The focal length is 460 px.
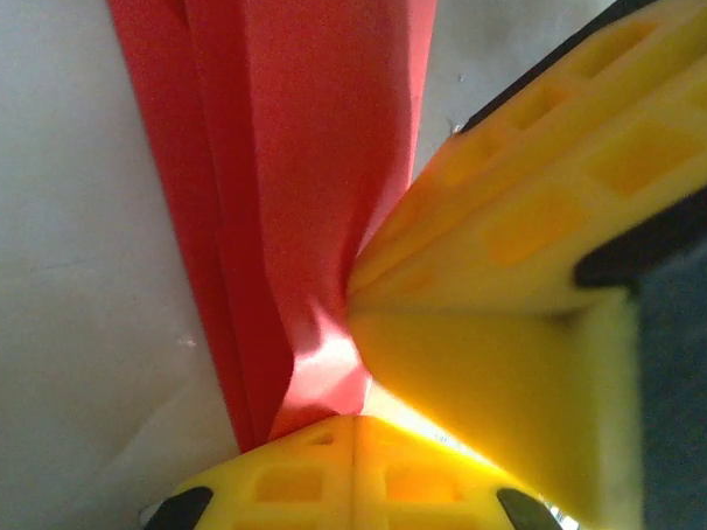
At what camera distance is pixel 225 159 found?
65mm

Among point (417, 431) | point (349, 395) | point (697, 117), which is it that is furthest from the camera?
point (417, 431)

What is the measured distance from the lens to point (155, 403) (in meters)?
0.068

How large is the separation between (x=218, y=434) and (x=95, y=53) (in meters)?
0.059

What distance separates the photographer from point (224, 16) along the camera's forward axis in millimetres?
62

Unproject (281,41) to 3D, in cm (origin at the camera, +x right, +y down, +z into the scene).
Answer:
(-1.0, -3.2, 6.5)

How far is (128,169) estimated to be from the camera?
0.062 metres

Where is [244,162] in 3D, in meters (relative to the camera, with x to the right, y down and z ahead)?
(-0.016, -0.015, 0.065)

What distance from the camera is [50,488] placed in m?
0.059

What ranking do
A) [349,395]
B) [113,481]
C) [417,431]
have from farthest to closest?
[417,431] > [349,395] > [113,481]

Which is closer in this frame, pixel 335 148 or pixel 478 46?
pixel 335 148

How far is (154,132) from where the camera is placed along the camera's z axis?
6.3 centimetres

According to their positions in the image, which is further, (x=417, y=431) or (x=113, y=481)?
(x=417, y=431)

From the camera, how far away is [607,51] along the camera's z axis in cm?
6.7

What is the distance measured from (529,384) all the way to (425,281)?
16 millimetres

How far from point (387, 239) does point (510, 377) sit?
0.034m

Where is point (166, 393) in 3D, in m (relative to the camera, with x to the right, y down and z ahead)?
(-0.029, 0.020, 0.069)

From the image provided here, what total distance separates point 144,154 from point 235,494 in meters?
0.049

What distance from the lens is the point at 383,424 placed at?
3.36 inches

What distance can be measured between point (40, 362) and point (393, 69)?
2.78 inches

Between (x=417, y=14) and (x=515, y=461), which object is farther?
(x=417, y=14)

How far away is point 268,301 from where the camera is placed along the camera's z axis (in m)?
0.070

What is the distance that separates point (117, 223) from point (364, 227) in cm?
3.8
